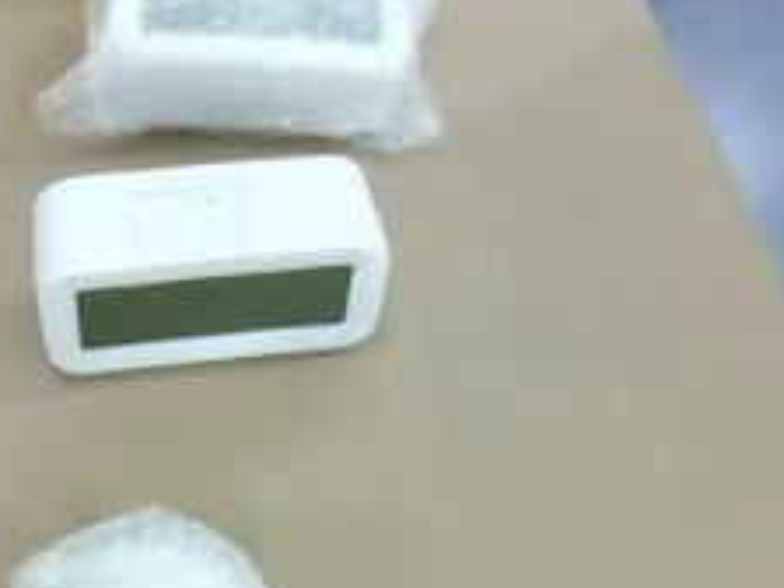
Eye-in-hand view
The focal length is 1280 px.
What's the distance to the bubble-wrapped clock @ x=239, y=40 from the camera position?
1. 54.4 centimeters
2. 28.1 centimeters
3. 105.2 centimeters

1

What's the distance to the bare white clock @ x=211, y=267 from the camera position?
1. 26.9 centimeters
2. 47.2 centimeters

2

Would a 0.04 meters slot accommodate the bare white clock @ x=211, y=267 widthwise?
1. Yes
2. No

2

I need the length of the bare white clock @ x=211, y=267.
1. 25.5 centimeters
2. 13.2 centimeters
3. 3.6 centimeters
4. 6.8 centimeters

2

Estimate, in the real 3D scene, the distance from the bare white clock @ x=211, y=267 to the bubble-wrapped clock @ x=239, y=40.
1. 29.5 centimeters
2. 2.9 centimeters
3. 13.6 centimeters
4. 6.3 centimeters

3

